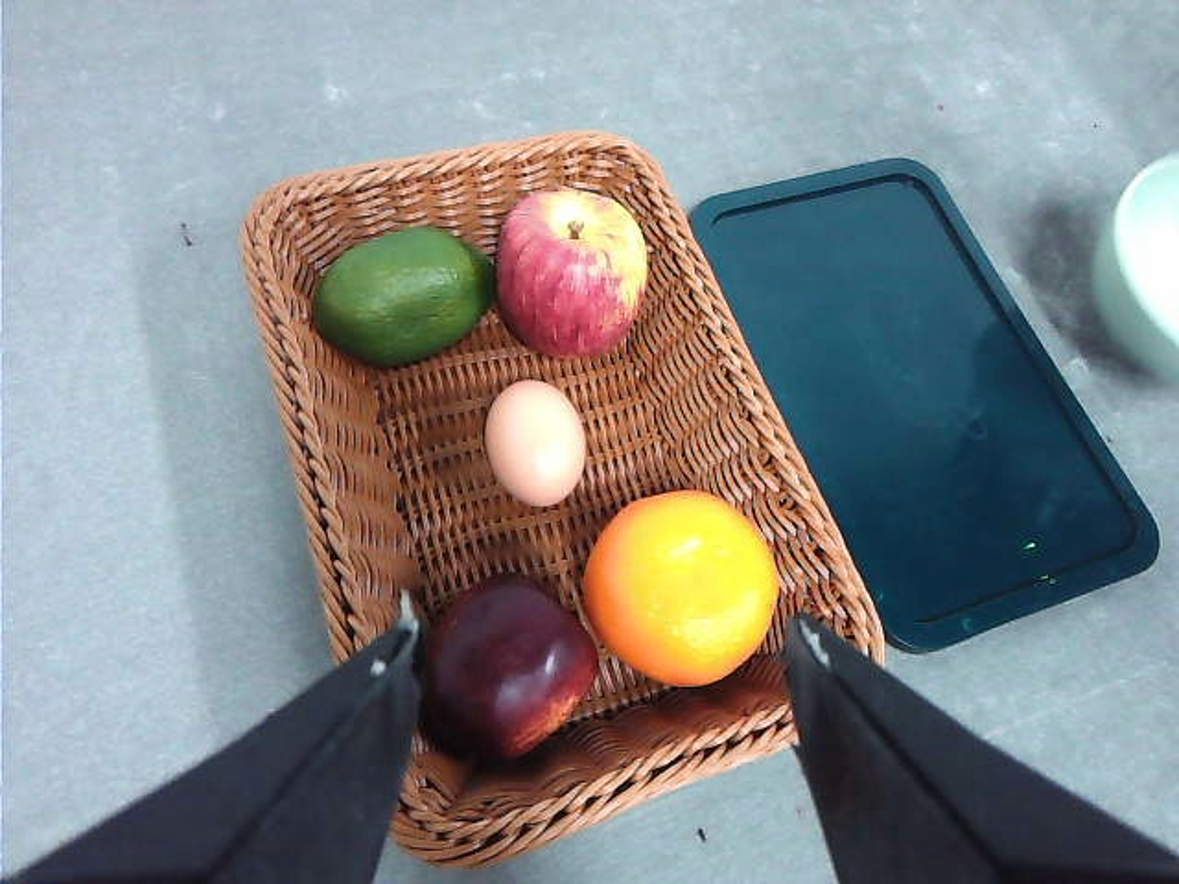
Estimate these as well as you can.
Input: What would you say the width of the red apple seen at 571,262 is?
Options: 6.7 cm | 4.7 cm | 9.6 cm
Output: 6.7 cm
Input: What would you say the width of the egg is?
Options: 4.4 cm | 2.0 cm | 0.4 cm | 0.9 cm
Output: 4.4 cm
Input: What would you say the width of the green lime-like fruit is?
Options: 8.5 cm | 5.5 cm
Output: 5.5 cm
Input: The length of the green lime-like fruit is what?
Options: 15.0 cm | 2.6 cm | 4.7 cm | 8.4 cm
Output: 8.4 cm
